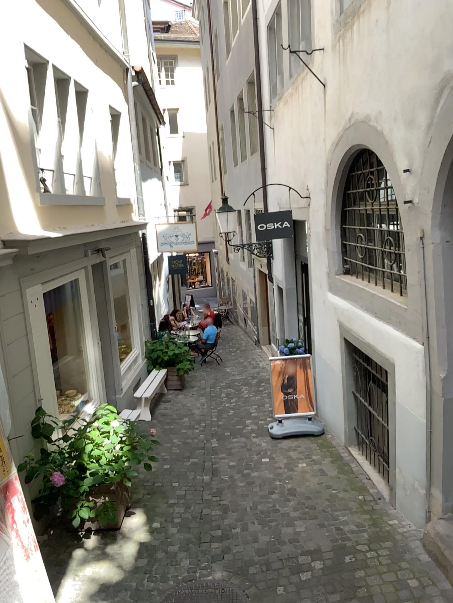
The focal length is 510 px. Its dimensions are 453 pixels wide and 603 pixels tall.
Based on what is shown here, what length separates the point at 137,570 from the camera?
14.2ft

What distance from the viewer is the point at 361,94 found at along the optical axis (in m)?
4.68

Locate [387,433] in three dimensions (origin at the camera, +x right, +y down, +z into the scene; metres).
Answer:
(1.54, 1.29, 4.89)

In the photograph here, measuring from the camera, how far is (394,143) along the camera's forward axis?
408 centimetres

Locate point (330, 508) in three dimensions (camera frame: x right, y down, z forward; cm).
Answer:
(101, 206, 498)

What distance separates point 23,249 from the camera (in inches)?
189

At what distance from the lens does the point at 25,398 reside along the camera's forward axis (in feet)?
15.8

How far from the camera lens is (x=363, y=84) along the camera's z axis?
461 cm

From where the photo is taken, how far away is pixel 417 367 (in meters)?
4.26

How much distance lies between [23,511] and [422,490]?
3.28 metres

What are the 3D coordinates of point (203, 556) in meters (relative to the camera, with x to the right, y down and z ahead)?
(-0.22, 2.28, 4.50)

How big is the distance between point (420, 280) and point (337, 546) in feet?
7.85

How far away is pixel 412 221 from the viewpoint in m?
3.98

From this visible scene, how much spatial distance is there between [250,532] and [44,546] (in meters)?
1.89

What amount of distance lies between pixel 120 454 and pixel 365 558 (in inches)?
94.1

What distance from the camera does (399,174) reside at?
159 inches
